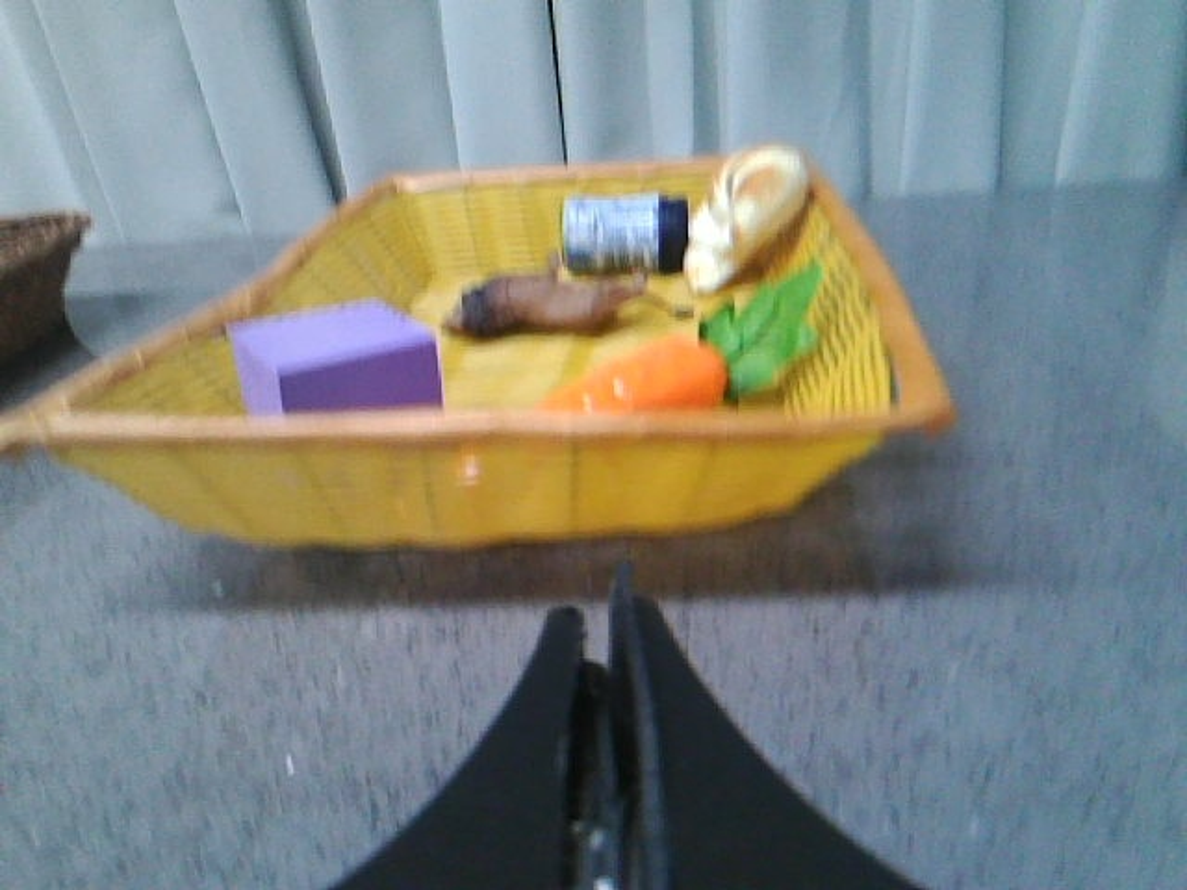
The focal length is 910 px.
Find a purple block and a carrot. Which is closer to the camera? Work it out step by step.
Purple block: at (357, 353), depth: about 31.1 cm
Carrot: at (674, 371), depth: about 34.8 cm
Depths: 31.1 < 34.8
Closer: purple block
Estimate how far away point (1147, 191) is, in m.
0.675
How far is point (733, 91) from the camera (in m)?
0.697
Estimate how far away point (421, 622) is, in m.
0.307
